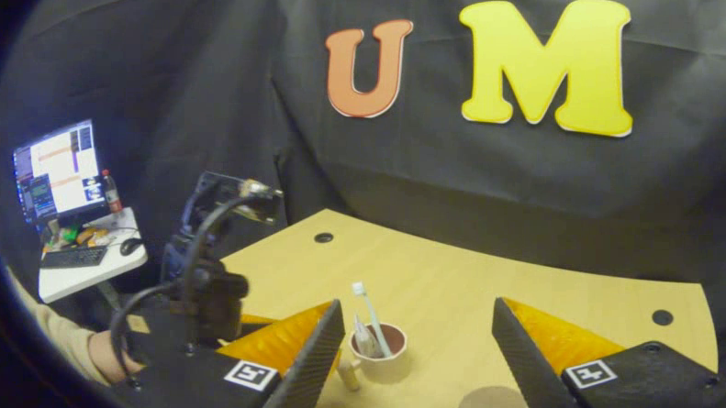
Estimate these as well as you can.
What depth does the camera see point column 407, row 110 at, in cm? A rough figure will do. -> Around 70 centimeters.
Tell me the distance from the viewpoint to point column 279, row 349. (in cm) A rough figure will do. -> Around 10 centimeters.
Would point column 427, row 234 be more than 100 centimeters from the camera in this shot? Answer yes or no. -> No.
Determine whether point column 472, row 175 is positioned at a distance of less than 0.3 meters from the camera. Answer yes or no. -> No.
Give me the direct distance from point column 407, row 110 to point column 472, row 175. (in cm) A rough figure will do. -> Around 25 centimeters.
